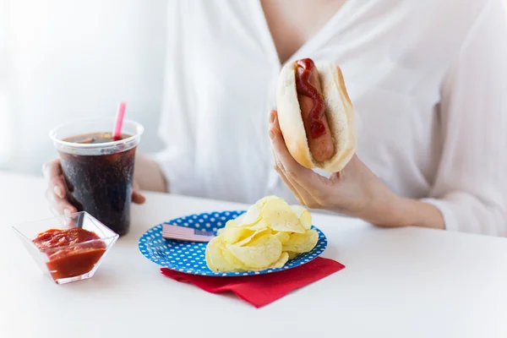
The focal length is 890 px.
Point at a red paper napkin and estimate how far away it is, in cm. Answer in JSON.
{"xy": [262, 282], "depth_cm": 84.0}
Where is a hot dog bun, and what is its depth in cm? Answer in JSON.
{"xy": [332, 113], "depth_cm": 85.3}
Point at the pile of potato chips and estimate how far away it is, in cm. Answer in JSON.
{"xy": [262, 237], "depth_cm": 84.2}
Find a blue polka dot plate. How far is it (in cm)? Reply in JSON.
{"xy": [196, 251], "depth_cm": 90.9}
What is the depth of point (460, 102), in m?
1.11
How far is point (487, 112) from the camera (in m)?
1.10
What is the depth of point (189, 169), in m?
1.26
